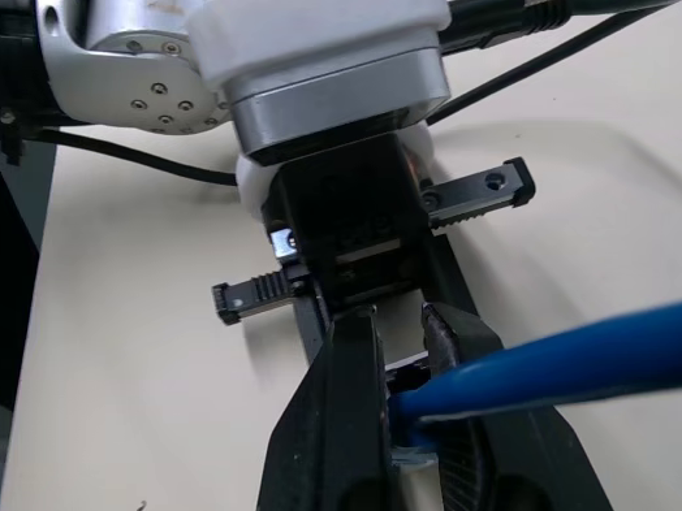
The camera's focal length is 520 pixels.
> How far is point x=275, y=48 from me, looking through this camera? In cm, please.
9.1 cm
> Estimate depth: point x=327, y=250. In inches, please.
5.4 in
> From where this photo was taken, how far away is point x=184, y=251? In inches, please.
8.6 in
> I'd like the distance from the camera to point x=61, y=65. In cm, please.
15.9 cm
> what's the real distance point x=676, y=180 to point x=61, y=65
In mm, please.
230 mm
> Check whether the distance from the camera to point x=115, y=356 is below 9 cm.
nope
